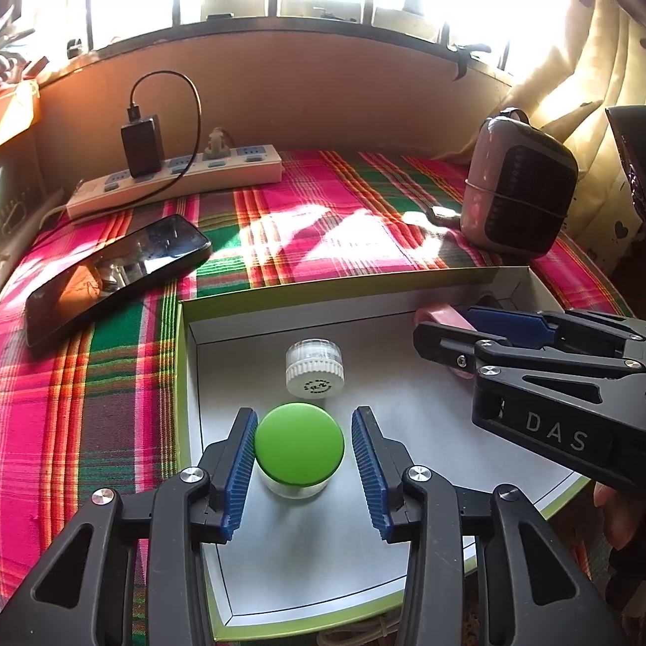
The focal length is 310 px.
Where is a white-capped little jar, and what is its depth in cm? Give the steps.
Location: (314, 368)
Endpoints: (285, 369), (343, 369)
Size in the image = 343 - 285 = 58 px
True size ≈ 2.6 cm
Distance = focal length · true size / size in the image = 310 · 2.6 / 58 = 13.9 cm
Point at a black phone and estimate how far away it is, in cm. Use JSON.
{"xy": [115, 279], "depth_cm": 18.9}
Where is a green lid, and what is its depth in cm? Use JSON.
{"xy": [299, 450], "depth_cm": 10.5}
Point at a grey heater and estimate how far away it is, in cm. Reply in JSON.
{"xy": [518, 199], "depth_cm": 20.0}
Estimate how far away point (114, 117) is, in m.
0.302
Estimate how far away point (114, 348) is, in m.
0.165
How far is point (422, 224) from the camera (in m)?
0.269
